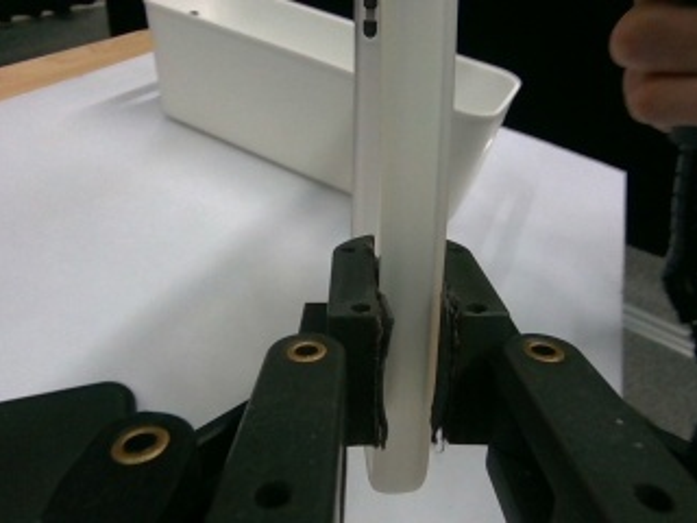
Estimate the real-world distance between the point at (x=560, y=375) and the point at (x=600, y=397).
Best guess: 0.6 centimetres.
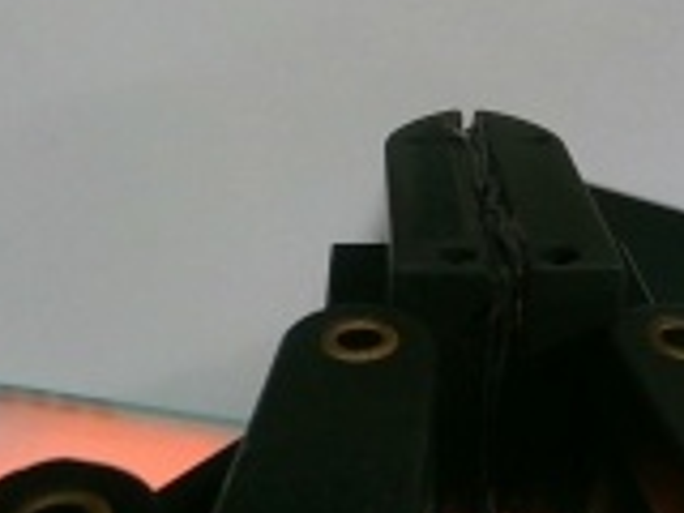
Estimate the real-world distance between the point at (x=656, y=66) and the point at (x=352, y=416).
Best guess: 23.6 centimetres.
